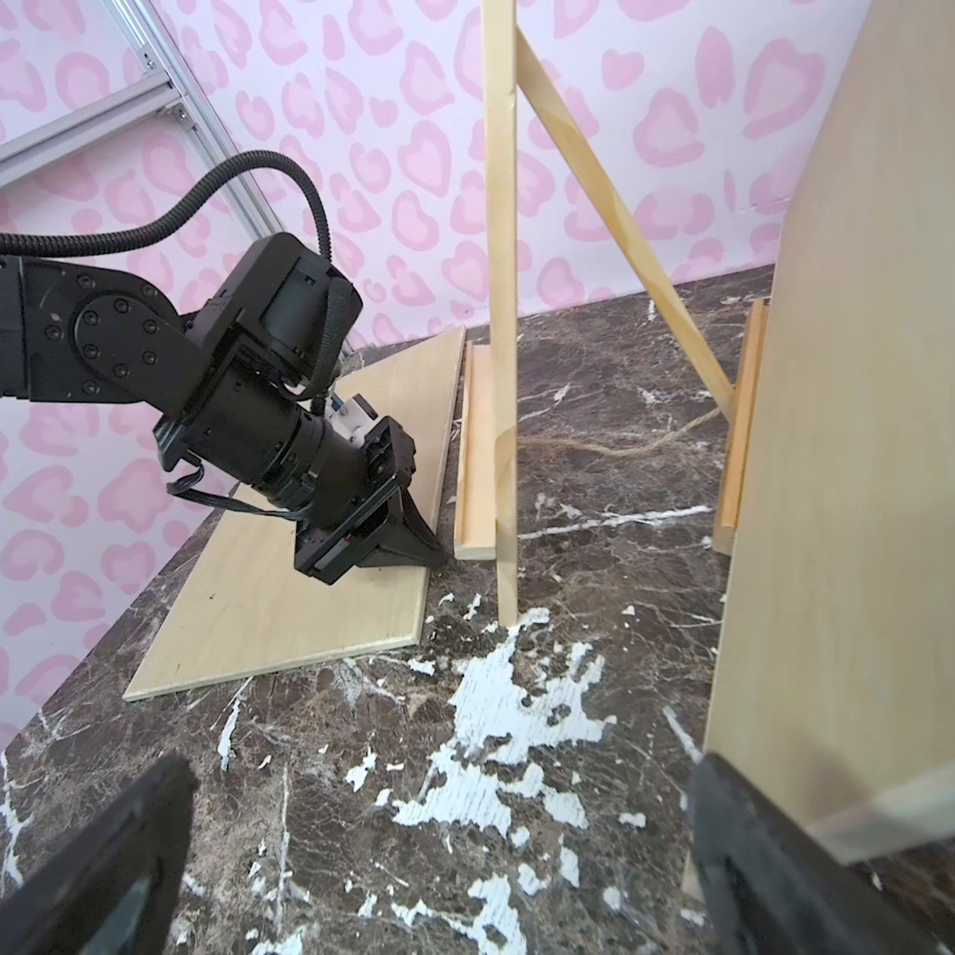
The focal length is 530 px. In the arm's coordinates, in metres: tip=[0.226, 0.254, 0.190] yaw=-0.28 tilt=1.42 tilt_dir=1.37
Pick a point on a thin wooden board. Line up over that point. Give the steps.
Thin wooden board: pixel (257, 618)
Spot straight below the gripper: below the picture
Offset right in the picture ≈ -0.262 m
Offset up in the picture ≈ 0.261 m
Picture right, in the arm's axes = (cos(yaw), sin(yaw)) = (cos(-0.28), sin(-0.28)) = (0.961, -0.276)
Picture up, in the arm's axes = (-sin(yaw), cos(yaw)) = (0.276, 0.961)
Move = offset right · picture right + offset up · picture up = -0.262 · (0.961, -0.276) + 0.261 · (0.276, 0.961) = (-0.180, 0.323) m
New position = tip + move = (0.226, 0.254) + (-0.180, 0.323) = (0.046, 0.577) m
Distance to move = √((-0.180)² + 0.323²) = 0.370 m
Lined up before the move (within 0.02 m)? 0.370 ≥ 0.02, so no
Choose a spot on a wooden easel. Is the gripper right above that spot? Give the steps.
Wooden easel: pixel (512, 68)
Spot straight below the gripper: below the picture
Offset right in the picture ≈ 0.067 m
Offset up in the picture ≈ 0.196 m
Picture right, in the arm's axes = (cos(yaw), sin(yaw)) = (cos(-0.28), sin(-0.28)) = (0.961, -0.276)
Picture up, in the arm's axes = (-sin(yaw), cos(yaw)) = (0.276, 0.961)
Move = offset right · picture right + offset up · picture up = 0.067 · (0.961, -0.276) + 0.196 · (0.276, 0.961) = (0.118, 0.170) m
New position = tip + move = (0.226, 0.254) + (0.118, 0.170) = (0.344, 0.424) m
Distance to move = √(0.118² + 0.170²) = 0.207 m
Lined up (within 0.02 m)? 0.207 ≥ 0.02, so no
